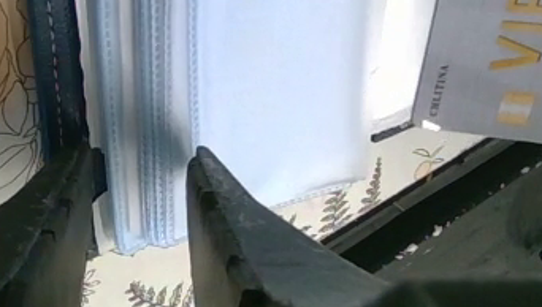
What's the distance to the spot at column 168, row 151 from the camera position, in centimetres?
14.7 cm
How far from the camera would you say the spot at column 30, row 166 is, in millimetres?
143 mm
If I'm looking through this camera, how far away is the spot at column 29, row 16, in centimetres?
12.2 cm
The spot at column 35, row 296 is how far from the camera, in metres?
0.075 m
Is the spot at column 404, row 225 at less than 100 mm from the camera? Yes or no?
No
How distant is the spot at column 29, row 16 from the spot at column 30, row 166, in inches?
1.4 in
